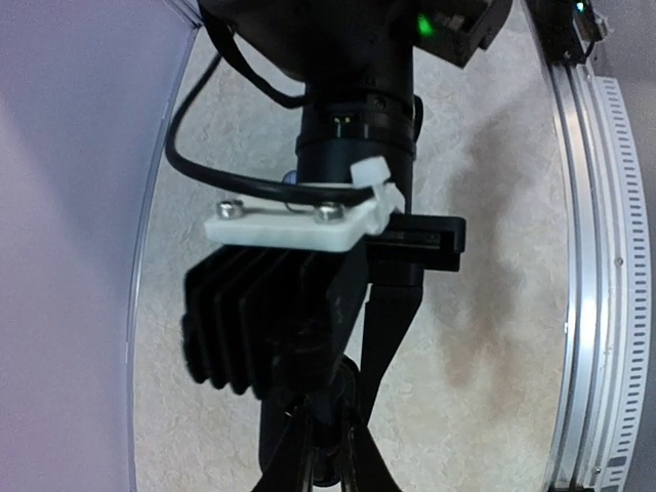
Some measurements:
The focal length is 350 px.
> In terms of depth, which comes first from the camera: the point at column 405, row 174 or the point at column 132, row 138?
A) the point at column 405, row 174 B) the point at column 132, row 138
A)
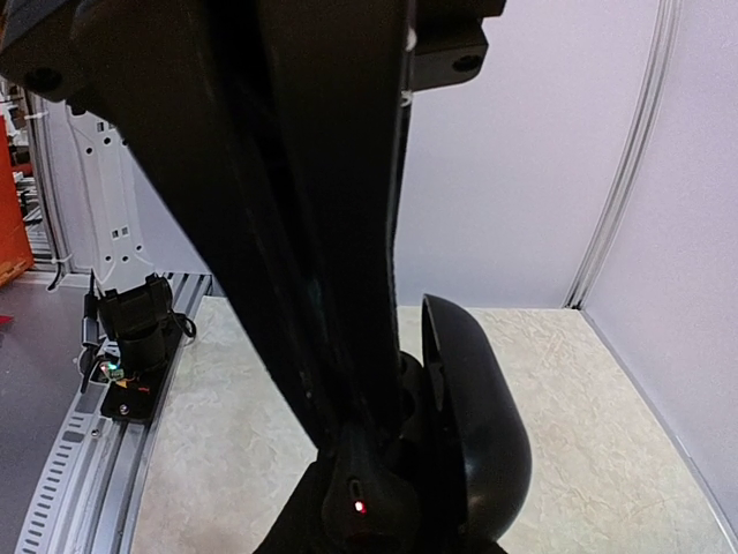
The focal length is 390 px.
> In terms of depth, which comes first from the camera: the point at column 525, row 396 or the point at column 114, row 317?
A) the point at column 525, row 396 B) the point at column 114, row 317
B)
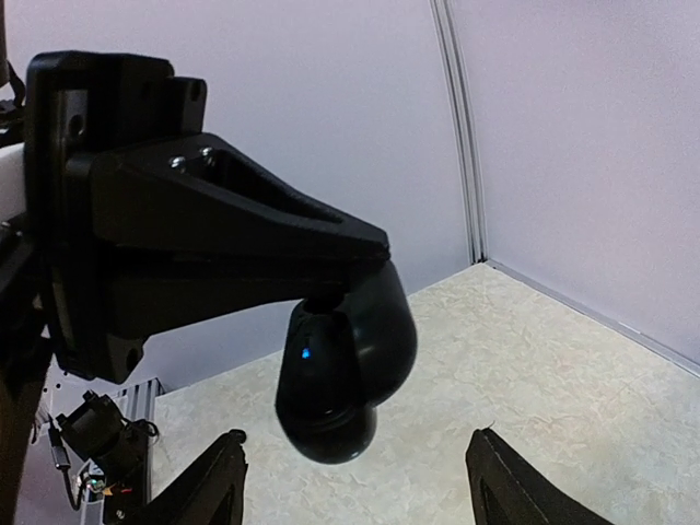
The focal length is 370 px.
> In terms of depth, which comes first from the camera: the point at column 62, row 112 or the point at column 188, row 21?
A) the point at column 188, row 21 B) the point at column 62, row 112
B)
